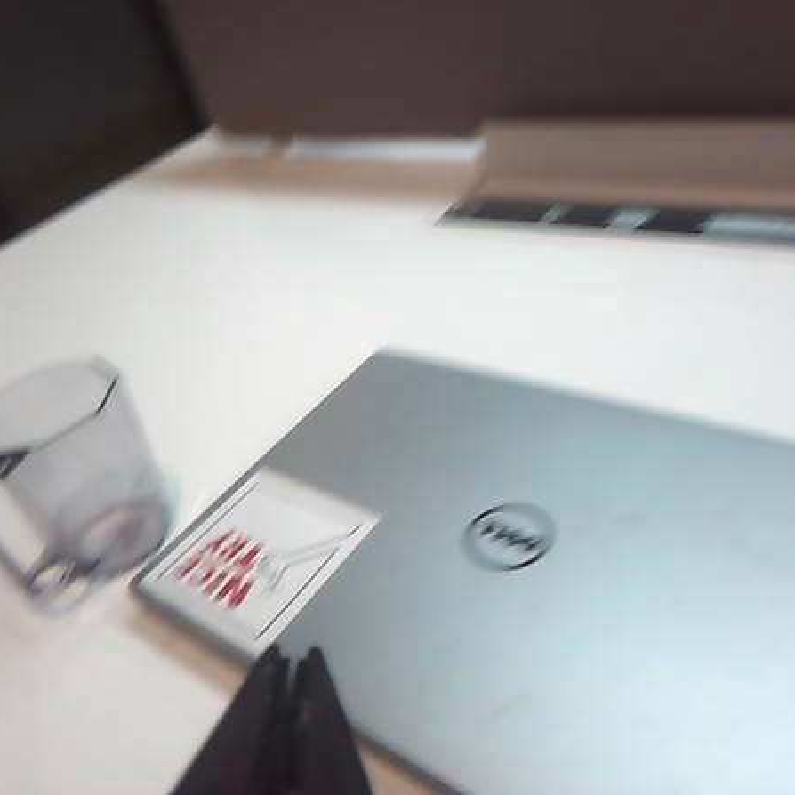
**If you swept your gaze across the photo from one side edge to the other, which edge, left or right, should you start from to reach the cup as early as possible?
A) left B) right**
A) left

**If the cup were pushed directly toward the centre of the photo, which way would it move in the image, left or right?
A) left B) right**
B) right

